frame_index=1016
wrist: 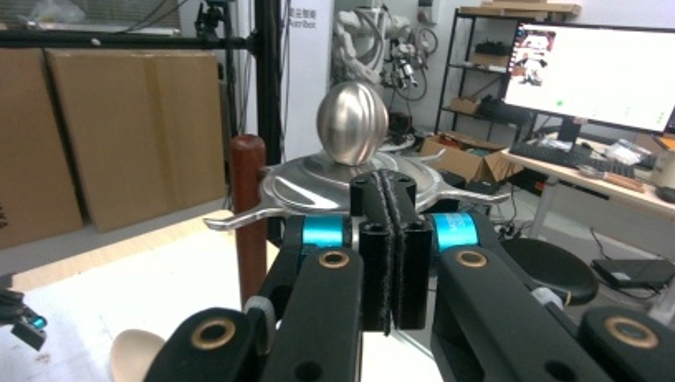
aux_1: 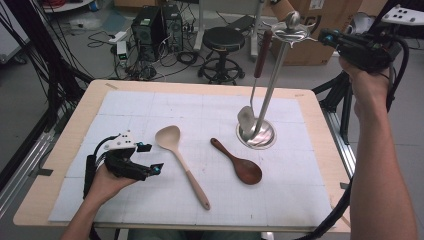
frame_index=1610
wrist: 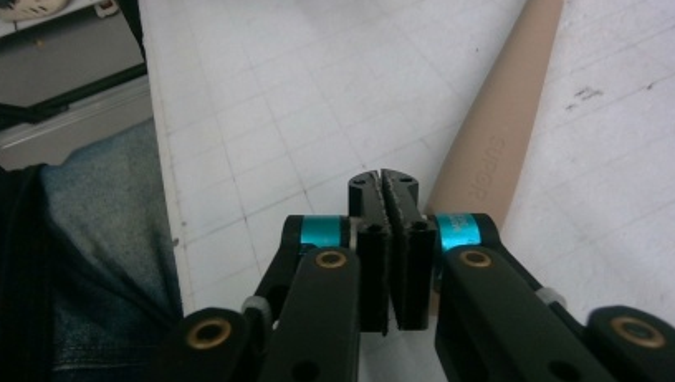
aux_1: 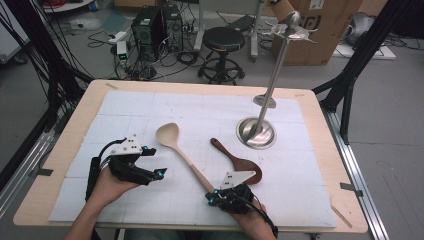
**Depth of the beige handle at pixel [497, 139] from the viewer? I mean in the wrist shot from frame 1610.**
0.099m.

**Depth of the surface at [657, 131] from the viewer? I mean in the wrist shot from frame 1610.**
0.119m.

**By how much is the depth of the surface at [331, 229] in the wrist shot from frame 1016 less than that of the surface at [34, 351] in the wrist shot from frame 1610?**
0.082m.

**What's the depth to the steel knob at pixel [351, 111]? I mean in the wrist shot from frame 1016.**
0.144m.

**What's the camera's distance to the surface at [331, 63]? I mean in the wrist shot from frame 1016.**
3.016m.

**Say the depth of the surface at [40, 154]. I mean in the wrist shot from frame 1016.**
1.696m.

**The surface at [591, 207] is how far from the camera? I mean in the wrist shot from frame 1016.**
2.367m.

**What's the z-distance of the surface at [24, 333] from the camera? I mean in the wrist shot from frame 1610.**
0.171m.

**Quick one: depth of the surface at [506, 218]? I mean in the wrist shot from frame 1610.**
0.114m.

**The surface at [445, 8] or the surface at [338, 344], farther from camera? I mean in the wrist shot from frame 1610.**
The surface at [445, 8].

